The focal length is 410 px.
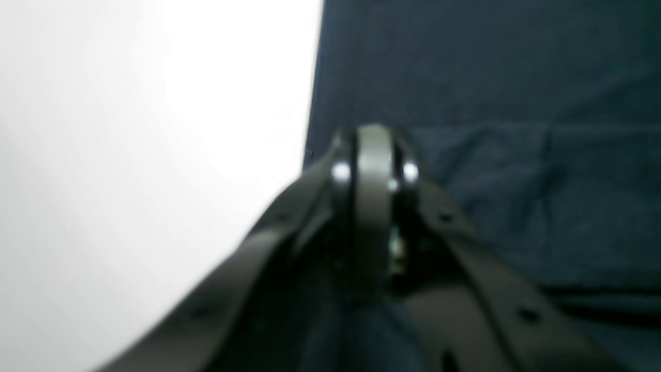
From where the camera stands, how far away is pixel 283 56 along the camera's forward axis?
0.692 ft

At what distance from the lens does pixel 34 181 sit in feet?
0.758

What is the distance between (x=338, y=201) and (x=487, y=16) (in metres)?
0.149

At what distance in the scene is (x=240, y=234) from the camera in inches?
8.12

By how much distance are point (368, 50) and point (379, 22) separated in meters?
0.015

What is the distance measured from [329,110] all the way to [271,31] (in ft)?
0.172

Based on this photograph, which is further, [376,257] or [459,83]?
[459,83]

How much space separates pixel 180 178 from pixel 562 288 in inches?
7.49

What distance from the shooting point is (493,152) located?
0.185m

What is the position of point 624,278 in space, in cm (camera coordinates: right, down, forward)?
(12.9, 4.0, 16.7)

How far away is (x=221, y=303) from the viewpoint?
6.6 centimetres

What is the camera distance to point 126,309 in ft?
0.702

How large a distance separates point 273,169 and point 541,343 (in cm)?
16.5

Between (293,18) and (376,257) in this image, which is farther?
(293,18)

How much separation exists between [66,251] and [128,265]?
0.036 metres

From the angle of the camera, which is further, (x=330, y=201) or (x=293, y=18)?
(x=293, y=18)

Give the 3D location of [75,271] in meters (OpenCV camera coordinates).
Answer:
(-0.130, 0.044, 0.221)

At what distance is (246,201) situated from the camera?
0.207 m

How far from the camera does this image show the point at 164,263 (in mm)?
213

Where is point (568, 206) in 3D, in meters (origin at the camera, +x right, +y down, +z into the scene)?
(0.109, 0.009, 0.178)

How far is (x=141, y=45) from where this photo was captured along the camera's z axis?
22.7cm
